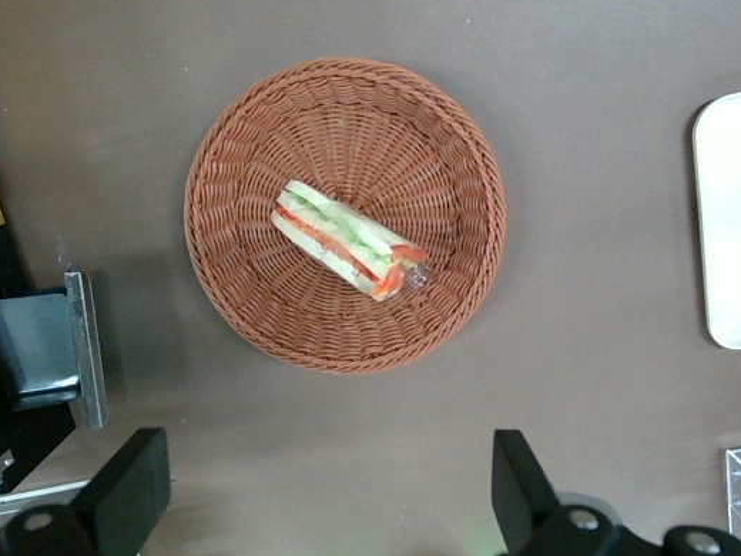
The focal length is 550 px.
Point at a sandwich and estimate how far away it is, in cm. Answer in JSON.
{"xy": [342, 240], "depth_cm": 46.2}
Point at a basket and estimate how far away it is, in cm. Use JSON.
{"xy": [235, 295], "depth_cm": 53.7}
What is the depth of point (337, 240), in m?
0.46
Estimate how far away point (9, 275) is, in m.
0.54
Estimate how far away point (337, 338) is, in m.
0.56
